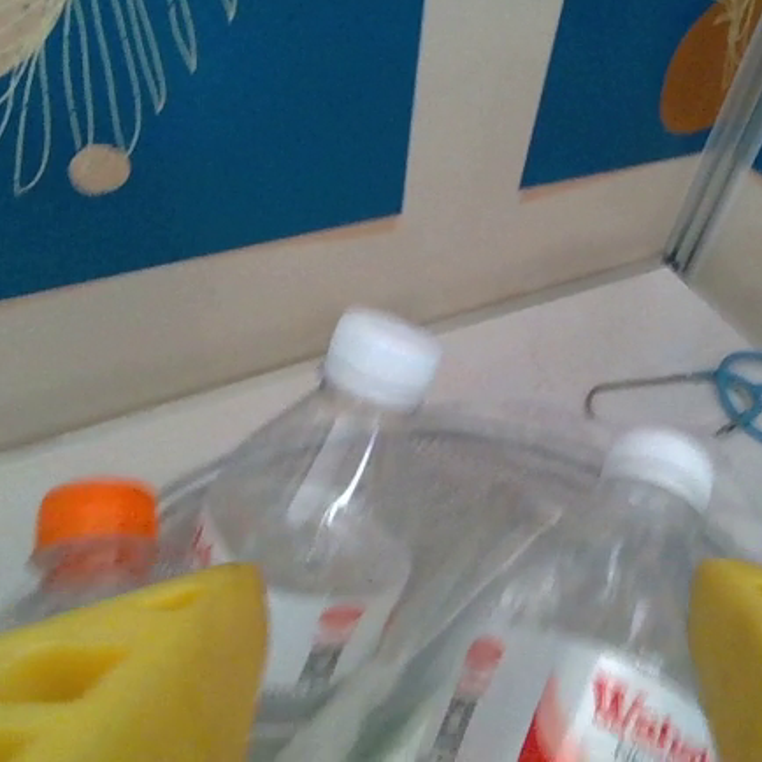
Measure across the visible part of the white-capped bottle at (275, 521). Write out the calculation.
Physical size: about 6.0 cm
Edge pixels: (201, 511), (399, 539)
Size in the image = sqrt((399 - 201)^2 + (539 - 511)^2) = 200 px
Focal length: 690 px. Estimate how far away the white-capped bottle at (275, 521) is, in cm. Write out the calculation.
Distance = focal length * physical size / size in the image = 690 * 6.0 / 200 = 20.7 cm
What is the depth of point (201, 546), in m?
0.200
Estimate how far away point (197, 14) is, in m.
0.410
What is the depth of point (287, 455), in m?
0.204
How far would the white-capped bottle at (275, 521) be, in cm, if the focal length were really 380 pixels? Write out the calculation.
Distance = focal length * physical size / size in the image = 380 * 6.0 / 200 = 11.4 cm
